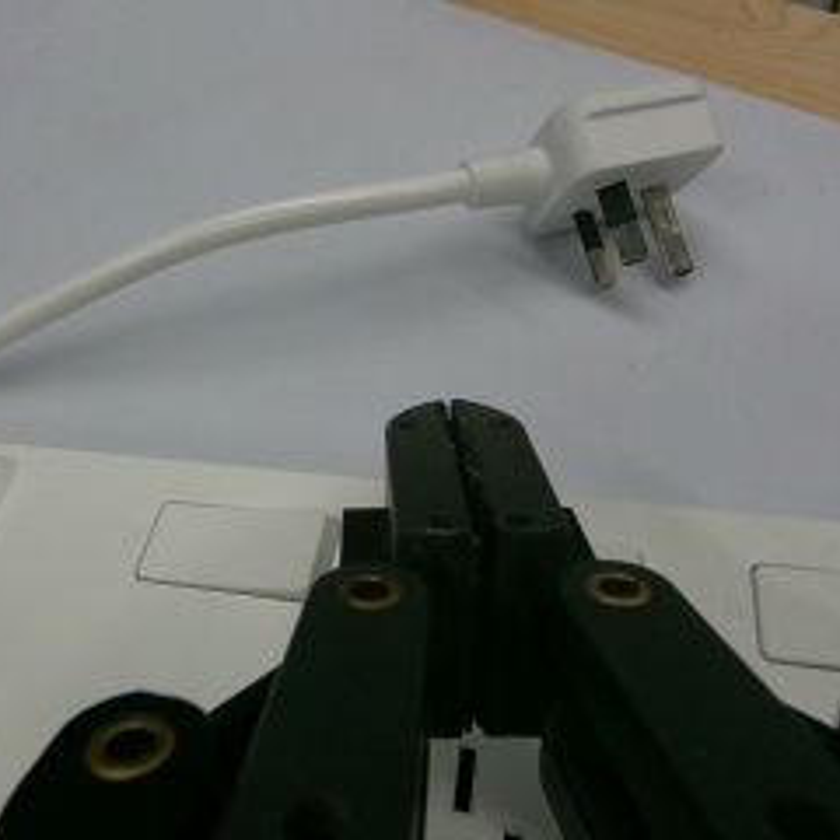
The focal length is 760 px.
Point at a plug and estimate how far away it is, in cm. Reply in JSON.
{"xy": [624, 145], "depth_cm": 15.2}
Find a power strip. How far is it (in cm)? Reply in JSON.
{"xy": [15, 582], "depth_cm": 11.6}
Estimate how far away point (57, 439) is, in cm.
16.5
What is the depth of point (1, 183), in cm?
22.9
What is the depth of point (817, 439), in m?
0.143
